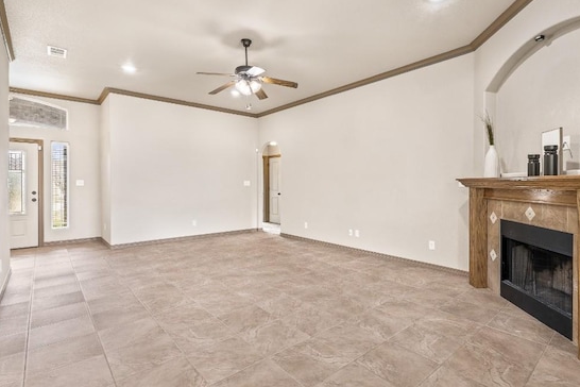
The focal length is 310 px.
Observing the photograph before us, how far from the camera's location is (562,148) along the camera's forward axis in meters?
2.66

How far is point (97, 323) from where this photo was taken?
9.84 ft

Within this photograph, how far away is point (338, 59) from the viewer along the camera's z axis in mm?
4563

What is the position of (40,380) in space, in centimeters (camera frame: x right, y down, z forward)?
(-163, 122, 216)

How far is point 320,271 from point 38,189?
19.5ft

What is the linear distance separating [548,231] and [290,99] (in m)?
5.25

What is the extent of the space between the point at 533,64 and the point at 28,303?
601 cm

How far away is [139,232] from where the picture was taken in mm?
6492

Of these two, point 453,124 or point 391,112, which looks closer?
point 453,124

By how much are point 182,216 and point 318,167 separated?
3185mm

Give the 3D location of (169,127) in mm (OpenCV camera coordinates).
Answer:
(-2571, -1432, 6821)

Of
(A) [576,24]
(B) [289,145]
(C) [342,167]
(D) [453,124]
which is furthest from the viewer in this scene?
(B) [289,145]

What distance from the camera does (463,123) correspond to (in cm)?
411

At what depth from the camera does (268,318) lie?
9.86 ft

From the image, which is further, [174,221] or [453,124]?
[174,221]

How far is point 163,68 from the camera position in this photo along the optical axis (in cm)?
507

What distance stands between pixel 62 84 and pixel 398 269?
6711 mm

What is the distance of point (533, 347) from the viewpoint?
7.74ft

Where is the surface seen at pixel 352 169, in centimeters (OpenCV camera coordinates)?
(116, -45, 574)

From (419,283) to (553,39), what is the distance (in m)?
2.95

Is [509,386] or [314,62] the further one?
[314,62]

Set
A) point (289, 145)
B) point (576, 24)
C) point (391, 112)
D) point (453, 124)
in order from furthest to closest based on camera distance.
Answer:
point (289, 145), point (391, 112), point (453, 124), point (576, 24)

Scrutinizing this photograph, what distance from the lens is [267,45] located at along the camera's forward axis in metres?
4.14
